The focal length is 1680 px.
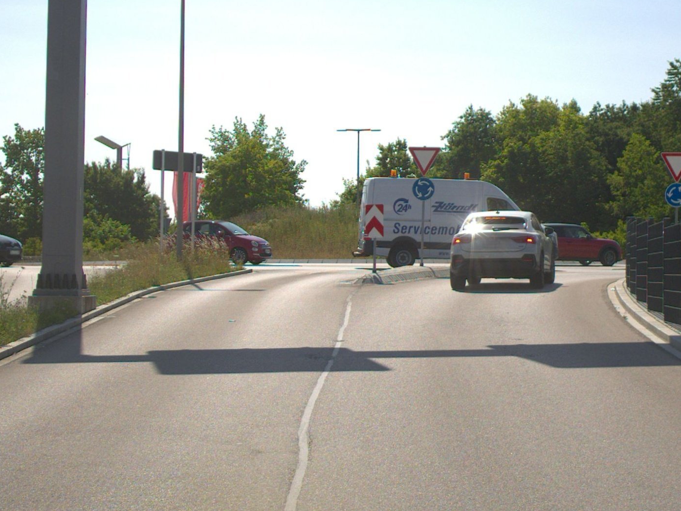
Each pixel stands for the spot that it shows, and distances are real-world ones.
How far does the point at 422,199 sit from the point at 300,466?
38.1 meters

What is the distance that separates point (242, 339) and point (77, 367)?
3.47m

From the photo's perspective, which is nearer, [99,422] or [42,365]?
[99,422]

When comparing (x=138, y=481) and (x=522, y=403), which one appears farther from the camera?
(x=522, y=403)

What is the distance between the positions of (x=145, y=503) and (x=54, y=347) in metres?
10.8

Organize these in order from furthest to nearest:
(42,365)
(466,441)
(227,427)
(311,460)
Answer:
(42,365), (227,427), (466,441), (311,460)

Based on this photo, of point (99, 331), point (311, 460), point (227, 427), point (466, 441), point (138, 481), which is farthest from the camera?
point (99, 331)

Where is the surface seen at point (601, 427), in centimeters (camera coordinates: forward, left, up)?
(1221, -191, -125)

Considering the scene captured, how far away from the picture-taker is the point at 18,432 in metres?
12.4

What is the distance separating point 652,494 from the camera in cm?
927

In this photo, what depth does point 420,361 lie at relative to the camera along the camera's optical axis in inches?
693

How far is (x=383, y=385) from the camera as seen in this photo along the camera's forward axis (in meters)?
15.1

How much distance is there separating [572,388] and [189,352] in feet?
19.1

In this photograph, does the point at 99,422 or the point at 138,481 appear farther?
the point at 99,422

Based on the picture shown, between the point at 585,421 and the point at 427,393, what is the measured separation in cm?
226

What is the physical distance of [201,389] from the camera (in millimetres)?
15102

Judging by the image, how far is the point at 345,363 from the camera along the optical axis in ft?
57.0

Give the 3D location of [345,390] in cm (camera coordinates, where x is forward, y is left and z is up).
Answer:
(1487, -5, -119)

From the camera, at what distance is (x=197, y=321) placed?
79.4 ft

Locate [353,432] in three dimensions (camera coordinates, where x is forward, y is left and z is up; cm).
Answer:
(1205, -9, -126)

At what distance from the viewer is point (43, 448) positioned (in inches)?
450

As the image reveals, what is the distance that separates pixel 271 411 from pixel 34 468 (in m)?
3.05

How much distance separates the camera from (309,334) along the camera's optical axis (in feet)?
69.6
